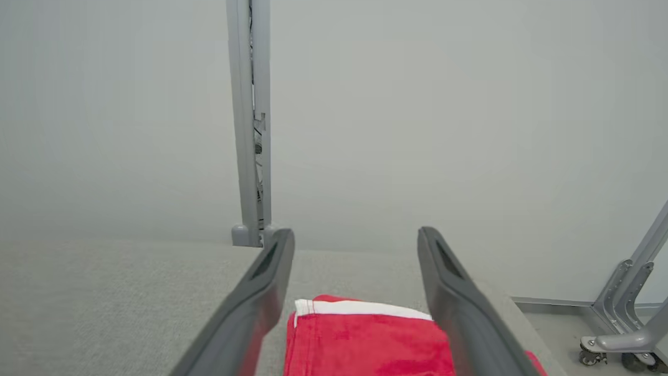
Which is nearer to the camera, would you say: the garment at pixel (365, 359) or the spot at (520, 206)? The garment at pixel (365, 359)
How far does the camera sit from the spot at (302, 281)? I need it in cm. 39 cm
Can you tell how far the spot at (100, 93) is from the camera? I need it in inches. 25 in
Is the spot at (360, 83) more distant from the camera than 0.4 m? Yes
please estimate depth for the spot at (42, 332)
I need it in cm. 29 cm
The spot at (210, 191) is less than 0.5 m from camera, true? No
